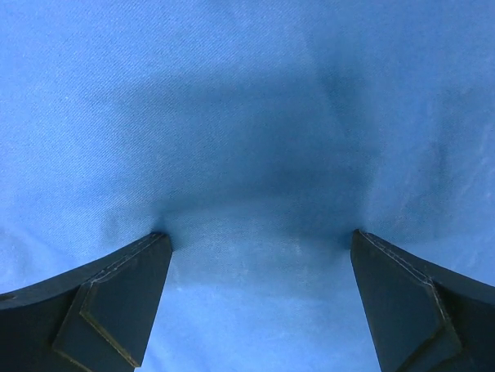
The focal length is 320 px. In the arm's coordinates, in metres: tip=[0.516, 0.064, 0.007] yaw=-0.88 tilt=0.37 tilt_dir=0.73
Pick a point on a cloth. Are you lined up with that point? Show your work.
Cloth: at (253, 129)
Going straight down, the gripper lands at: (253, 234)
Gap right in the picture ≈ 0.000 m
Gap up in the picture ≈ 0.050 m
Picture right, in the arm's axes = (cos(yaw), sin(yaw)) = (cos(-0.88), sin(-0.88)) = (0.637, -0.771)
Picture up, in the arm's axes = (-sin(yaw), cos(yaw)) = (0.771, 0.637)
Move = gap right * picture right + gap up * picture up = 0.000 * (0.637, -0.771) + 0.050 * (0.771, 0.637) = (0.039, 0.032) m
New position = tip + move = (0.516, 0.064) + (0.039, 0.032) = (0.555, 0.096) m
Length of the move = sqrt(0.039^2 + 0.032^2) = 0.050 m
Lined up (within 0.02 m)? 0.050 >= 0.02, so no
